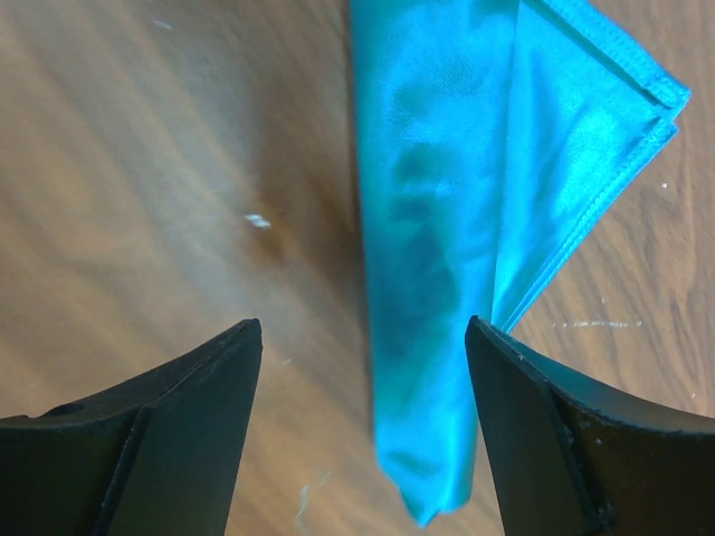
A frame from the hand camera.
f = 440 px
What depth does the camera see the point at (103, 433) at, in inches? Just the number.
2.4
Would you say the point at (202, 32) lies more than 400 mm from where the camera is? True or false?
False.
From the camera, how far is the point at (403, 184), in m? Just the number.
0.159
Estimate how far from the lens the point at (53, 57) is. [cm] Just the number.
14.7
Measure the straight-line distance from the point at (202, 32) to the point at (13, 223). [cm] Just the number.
10.4
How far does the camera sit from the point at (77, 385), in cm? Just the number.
19.9
